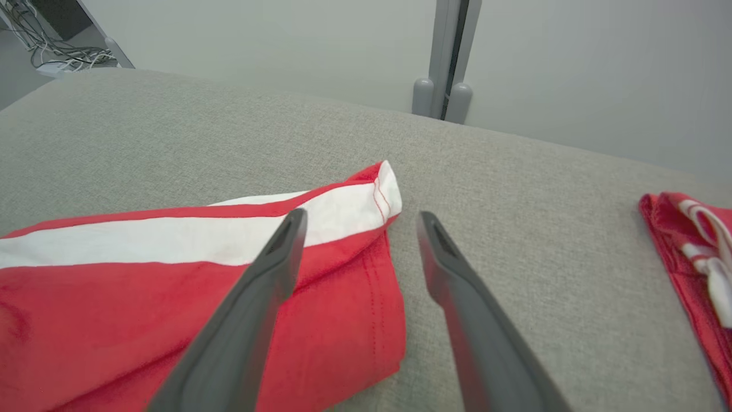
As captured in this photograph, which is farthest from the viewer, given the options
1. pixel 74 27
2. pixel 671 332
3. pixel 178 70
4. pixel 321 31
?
pixel 74 27

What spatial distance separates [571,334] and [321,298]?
0.465 feet

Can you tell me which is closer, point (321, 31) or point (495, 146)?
point (495, 146)

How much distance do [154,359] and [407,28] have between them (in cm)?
52.3

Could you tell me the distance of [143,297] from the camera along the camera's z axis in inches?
6.25

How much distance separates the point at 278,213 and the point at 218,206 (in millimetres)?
49

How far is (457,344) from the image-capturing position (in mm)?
70

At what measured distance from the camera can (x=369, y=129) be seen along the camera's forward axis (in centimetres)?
28.0

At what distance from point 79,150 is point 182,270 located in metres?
0.241

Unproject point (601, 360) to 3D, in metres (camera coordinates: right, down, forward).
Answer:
(0.128, 0.086, 0.144)

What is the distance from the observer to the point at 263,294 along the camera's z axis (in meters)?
0.072

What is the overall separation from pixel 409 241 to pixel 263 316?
0.137 meters

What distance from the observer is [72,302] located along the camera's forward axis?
154 mm

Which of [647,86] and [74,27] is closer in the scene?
[647,86]

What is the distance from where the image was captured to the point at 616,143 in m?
0.465

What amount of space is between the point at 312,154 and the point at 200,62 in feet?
2.306

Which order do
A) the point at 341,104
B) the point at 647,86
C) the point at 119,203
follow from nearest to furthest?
the point at 119,203, the point at 341,104, the point at 647,86

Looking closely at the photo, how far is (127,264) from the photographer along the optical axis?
17.3 cm

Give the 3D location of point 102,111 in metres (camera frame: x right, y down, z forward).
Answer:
(-0.325, -0.110, 0.335)

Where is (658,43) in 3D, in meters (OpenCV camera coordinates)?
(0.387, -0.207, 0.344)

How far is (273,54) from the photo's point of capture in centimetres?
61.7

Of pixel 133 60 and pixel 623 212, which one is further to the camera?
pixel 133 60

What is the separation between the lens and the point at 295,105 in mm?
321
